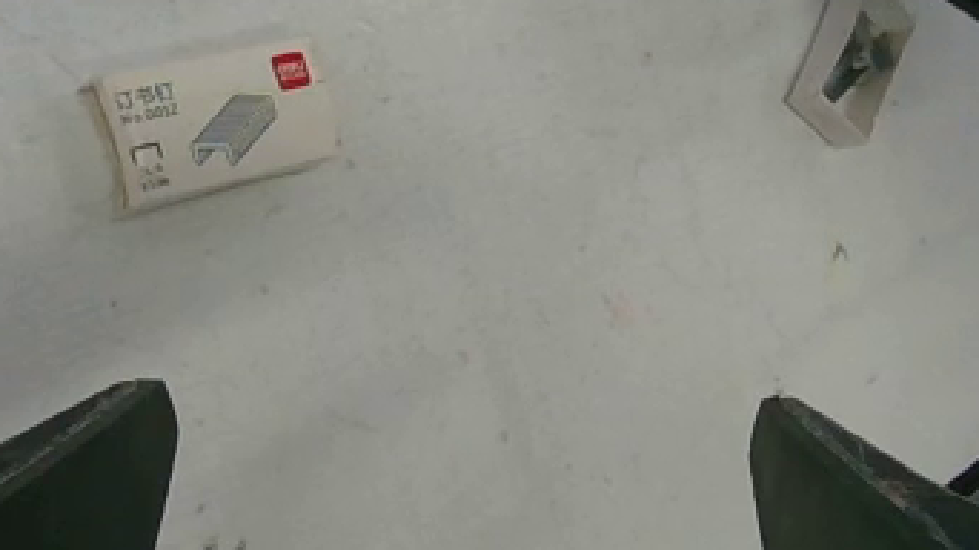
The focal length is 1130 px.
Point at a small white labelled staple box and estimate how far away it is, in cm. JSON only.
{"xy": [204, 121], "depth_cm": 25.4}
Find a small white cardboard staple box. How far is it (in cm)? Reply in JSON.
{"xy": [860, 41], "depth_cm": 39.5}
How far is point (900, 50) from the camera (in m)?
0.407
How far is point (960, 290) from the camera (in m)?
0.431
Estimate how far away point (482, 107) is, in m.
0.314
